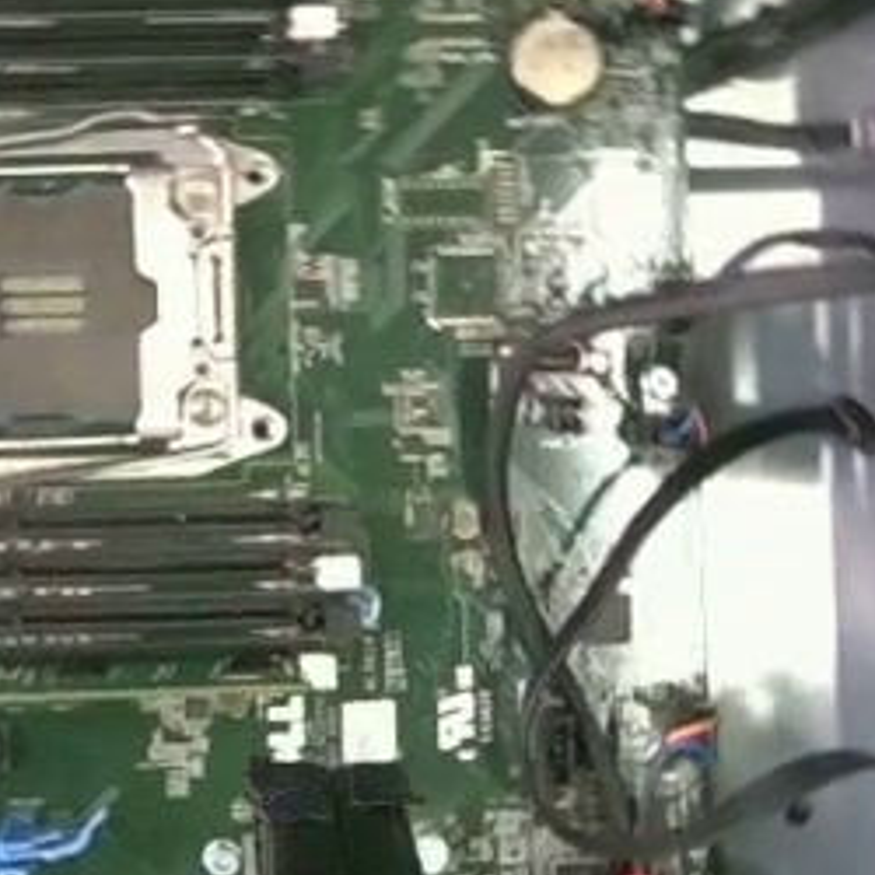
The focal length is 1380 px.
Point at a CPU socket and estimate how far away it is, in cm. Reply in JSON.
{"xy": [40, 278], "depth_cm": 29.9}
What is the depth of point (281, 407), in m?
0.30
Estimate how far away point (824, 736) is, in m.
0.32
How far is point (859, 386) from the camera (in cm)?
31.8
